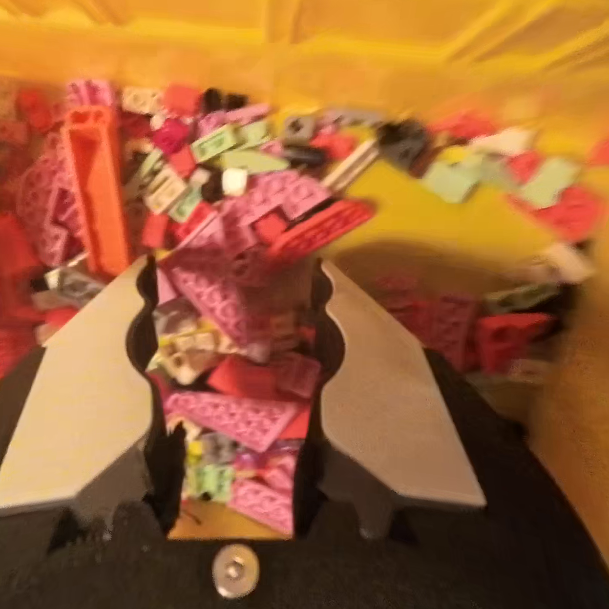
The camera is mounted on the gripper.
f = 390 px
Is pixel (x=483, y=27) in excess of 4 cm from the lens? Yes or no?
yes
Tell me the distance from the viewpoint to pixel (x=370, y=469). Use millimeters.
Pixel (x=370, y=469) sits about 69 mm away.
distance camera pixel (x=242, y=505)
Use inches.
Somewhere near 7.3 in.
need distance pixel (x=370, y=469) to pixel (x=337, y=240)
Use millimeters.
The distance is about 111 mm.
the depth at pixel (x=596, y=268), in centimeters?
Depth: 17.3 cm.
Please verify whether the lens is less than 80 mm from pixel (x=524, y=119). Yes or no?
no
